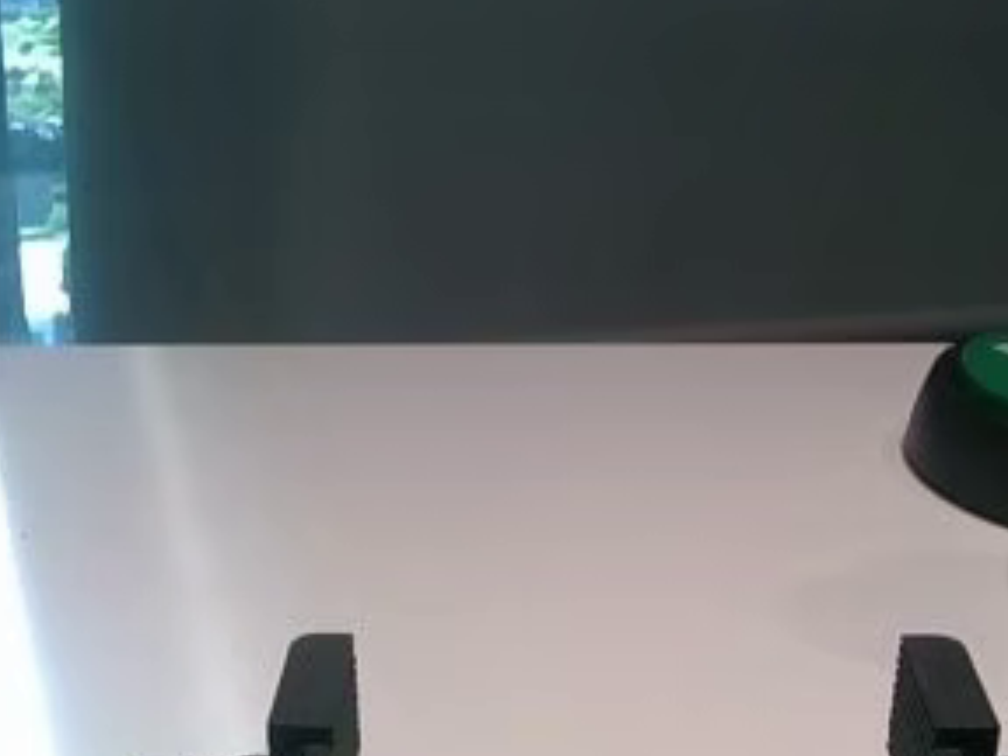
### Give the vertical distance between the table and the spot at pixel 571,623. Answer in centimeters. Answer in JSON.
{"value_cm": 0.0}

